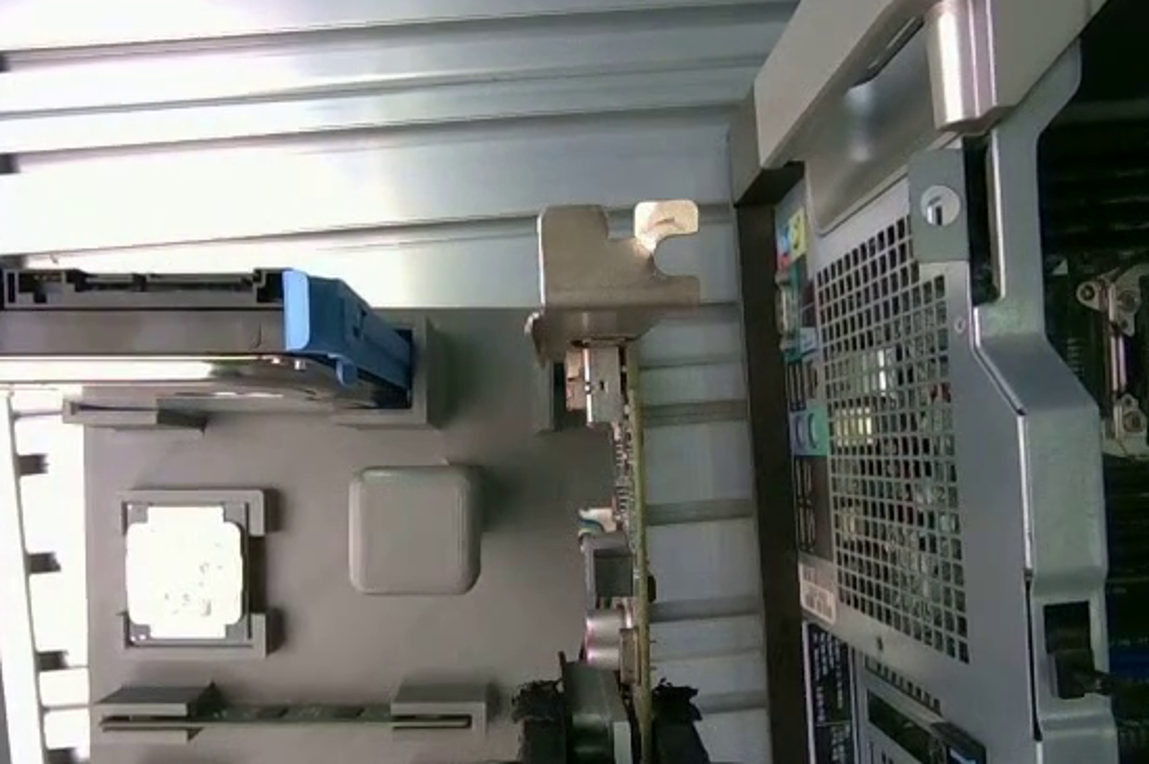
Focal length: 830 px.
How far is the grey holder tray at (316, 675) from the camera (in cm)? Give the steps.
Physical size ~ 19.9 cm
Opposite edges: (90, 632), (578, 508)
Size in the image = sqrt((578 - 90)**2 + (632 - 508)**2) = 504 px
Depth = focal length * physical size / size in the image = 830 * 19.9 / 504 = 32.8 cm
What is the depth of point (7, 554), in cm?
32.9
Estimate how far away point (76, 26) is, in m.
0.32
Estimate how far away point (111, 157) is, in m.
0.33
